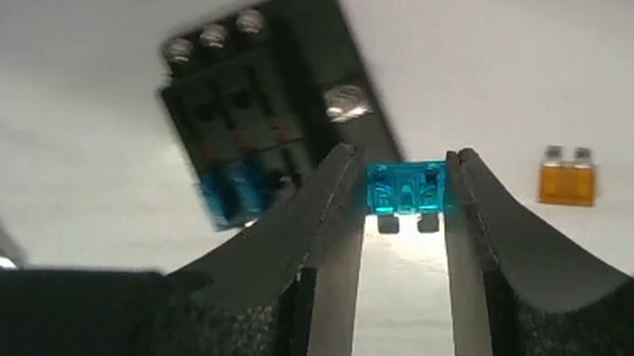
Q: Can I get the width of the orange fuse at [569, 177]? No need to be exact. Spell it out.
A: Two centimetres.
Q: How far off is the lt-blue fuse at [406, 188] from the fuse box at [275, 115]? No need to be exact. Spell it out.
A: Eight centimetres.
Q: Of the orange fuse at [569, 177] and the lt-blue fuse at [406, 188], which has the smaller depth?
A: The lt-blue fuse.
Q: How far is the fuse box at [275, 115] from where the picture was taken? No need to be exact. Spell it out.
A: Twenty-two centimetres.
